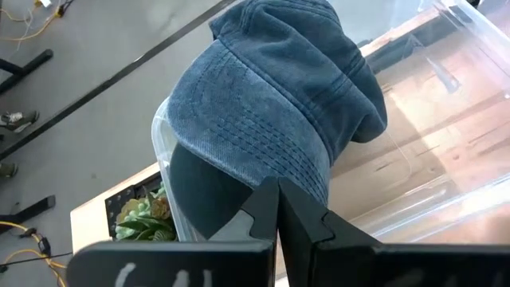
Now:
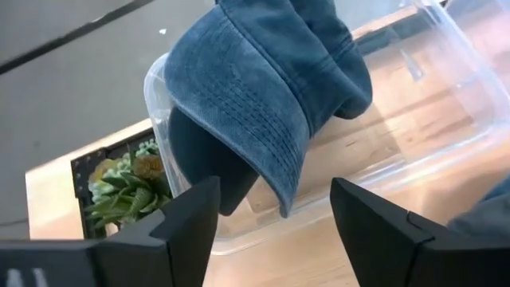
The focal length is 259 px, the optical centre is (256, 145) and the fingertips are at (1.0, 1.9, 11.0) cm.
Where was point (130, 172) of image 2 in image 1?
[149, 214]
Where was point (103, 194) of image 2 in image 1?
[124, 238]
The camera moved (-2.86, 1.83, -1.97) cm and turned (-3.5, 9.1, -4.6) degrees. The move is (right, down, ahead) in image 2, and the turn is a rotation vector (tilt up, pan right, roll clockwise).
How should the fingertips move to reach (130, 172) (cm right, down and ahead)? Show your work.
In image 1: (149, 214)
Lens distortion: small
Without the rotation = (149, 214) rotated by (3.5, -9.1, 4.6) degrees = (94, 191)
Shift in x = 94 - 130 = -36 px
Pixels from centre = 94 - 256 = -162 px
Depth = (focal length · move right - pixels from centre · move ahead) / shift = (259 · (-2.86) - (-162) · (-1.97)) / (-36) = (-740.74 - 319.14) / (-36) = -1059.88 / (-36) = 29.4 cm
Right of the camera ≈ -14.5 cm
Down from the camera ≈ 3.1 cm
From the fingertips = (right, down, depth) - fingertips = (-14.5, 3.1, 29.4) - (1.0, 1.9, 11.0) = (-15.5, 1.2, 18.4) cm
If I closed now, would that point be between the fingertips? no
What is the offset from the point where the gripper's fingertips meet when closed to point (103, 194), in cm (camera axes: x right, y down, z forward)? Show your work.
In image 1: (124, 238)
Lens distortion: small
Without the rotation = (124, 238) rotated by (3.5, -9.1, 4.6) degrees = (63, 216)
Shift in x = 63 - 103 = -40 px
Pixels from centre = 63 - 256 = -193 px
Depth = (focal length · move right - pixels from centre · move ahead) / shift = (259 · (-2.86) - (-193) · (-1.97)) / (-40) = (-740.74 - 380.21) / (-40) = -1120.95 / (-40) = 28.0 cm
Right of the camera ≈ -16.7 cm
Down from the camera ≈ 5.4 cm
From the fingertips = (right, down, depth) - fingertips = (-16.7, 5.4, 28.0) - (1.0, 1.9, 11.0) = (-17.7, 3.5, 17.0) cm
If I closed now, would that point be between the fingertips? no
